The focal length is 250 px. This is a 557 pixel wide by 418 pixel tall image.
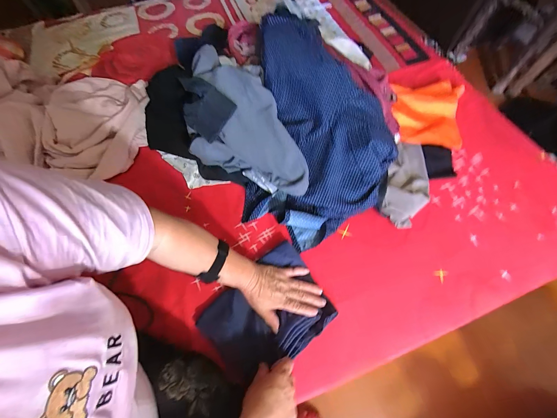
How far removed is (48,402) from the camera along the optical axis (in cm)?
18.0

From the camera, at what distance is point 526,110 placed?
1380 millimetres

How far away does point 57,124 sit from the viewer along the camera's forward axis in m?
0.608

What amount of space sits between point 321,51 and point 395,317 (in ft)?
1.937

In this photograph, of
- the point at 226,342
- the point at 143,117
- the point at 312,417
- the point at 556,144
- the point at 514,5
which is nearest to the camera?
the point at 226,342

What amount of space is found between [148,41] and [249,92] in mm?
655

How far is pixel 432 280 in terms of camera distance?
53.3 cm

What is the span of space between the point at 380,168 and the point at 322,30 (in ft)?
2.371

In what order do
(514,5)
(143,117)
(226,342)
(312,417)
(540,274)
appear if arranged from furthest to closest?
1. (514,5)
2. (312,417)
3. (143,117)
4. (540,274)
5. (226,342)

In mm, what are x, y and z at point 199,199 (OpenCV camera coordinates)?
(-202, -23, 629)

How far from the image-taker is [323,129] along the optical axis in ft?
1.829

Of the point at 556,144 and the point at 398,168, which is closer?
the point at 398,168

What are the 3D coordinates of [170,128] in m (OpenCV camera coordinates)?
(-0.289, -0.214, 0.654)

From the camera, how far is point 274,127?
0.532 m

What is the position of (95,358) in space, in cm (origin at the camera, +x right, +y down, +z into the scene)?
(-16.0, 13.1, 21.4)

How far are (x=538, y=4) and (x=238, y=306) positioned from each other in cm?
223.0

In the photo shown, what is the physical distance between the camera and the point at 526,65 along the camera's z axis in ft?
4.723

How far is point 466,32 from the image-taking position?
167.5 cm

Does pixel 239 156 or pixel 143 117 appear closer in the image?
pixel 239 156

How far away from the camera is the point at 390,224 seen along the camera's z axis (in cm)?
57.8

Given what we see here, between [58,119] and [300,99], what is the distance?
1.959ft

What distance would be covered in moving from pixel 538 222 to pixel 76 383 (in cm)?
88.9

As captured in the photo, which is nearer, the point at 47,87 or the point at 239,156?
the point at 239,156
